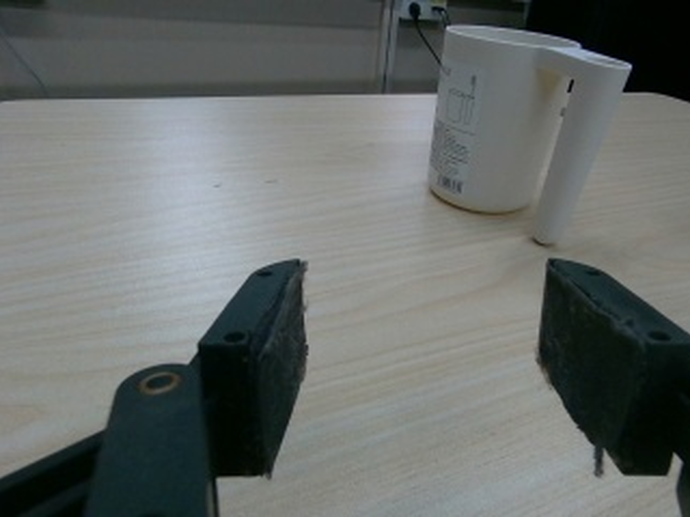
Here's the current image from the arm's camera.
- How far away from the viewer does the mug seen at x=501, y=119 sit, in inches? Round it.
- The depth is 9 inches.
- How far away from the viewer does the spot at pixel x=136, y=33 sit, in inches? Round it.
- The depth is 50 inches.
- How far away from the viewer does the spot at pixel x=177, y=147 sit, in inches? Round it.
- The depth is 13 inches.
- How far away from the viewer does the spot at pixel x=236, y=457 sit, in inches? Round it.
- The depth is 3 inches.
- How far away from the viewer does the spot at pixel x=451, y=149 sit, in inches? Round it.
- The depth is 10 inches.
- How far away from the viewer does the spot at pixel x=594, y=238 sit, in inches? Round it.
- The depth is 10 inches.
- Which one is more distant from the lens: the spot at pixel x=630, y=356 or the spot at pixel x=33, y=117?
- the spot at pixel x=33, y=117
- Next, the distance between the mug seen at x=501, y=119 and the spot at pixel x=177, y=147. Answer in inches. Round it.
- About 8 inches, straight-line.
